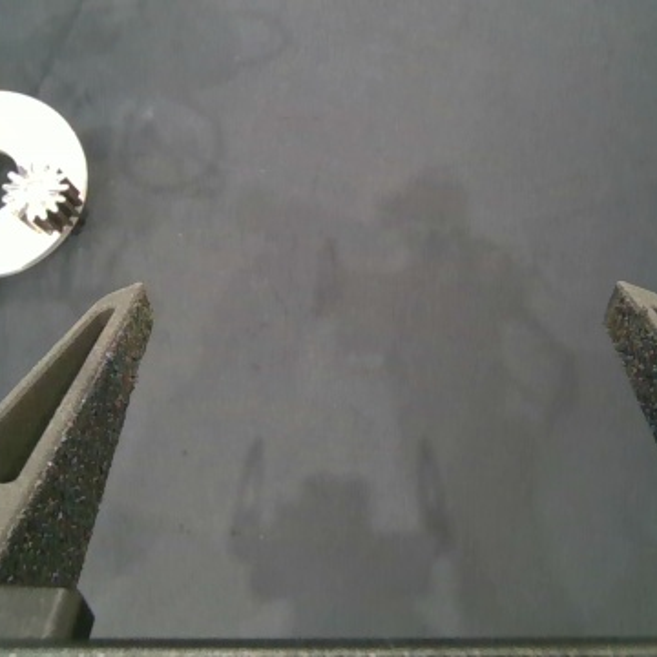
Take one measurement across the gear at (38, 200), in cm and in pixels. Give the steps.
Actual size ≈ 4.0 cm
Edge pixels: (20, 219), (64, 175)
Apparent size = √((64 − 20)² + (219 − 175)²) = 62 px
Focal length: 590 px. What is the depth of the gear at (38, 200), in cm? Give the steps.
Distance from the camera = focal length × actual size ÷ apparent size = 590 × 4.0 ÷ 62 = 38.1 cm
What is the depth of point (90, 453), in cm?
9.5
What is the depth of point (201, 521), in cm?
36.6
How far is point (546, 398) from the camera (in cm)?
38.3
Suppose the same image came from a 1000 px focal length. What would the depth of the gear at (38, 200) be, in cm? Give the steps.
Distance from the camera = focal length × actual size ÷ apparent size = 1000 × 4.0 ÷ 62 = 64.5 cm
